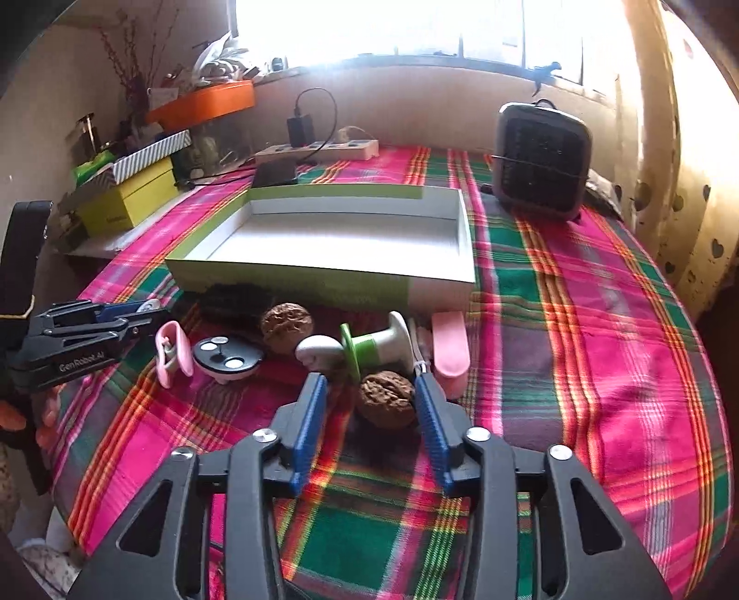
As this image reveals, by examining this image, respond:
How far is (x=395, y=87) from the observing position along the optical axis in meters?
0.475

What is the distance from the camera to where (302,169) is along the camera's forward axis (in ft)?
1.439

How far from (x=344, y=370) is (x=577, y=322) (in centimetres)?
17.0

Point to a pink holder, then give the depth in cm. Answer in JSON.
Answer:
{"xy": [451, 346], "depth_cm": 13.8}

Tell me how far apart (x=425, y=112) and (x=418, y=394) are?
0.612 m

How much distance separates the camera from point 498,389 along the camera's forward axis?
0.141 meters

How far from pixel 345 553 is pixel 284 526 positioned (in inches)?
1.18

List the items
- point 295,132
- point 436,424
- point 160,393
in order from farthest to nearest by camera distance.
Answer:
1. point 295,132
2. point 160,393
3. point 436,424

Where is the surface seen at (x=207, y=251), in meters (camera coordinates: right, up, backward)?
(-0.161, 0.059, -0.249)

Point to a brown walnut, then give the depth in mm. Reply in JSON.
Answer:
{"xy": [387, 399], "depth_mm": 119}

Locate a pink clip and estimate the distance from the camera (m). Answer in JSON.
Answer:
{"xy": [173, 353], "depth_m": 0.156}

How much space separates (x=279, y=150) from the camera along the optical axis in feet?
1.633

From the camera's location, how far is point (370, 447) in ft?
0.408

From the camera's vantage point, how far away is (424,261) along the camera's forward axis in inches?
8.78

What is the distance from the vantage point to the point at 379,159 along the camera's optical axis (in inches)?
18.17

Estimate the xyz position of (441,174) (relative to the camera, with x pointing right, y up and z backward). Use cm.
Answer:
(11.2, 20.6, -38.9)

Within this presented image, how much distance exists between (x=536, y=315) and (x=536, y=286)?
0.109ft

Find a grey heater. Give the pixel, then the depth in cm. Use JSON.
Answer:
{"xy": [541, 159], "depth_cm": 23.7}

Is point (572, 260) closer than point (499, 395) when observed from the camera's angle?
No

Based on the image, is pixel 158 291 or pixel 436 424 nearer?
pixel 436 424

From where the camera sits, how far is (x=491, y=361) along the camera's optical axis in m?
0.155

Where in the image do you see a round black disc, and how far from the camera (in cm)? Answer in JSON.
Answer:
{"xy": [227, 356], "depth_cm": 14.6}
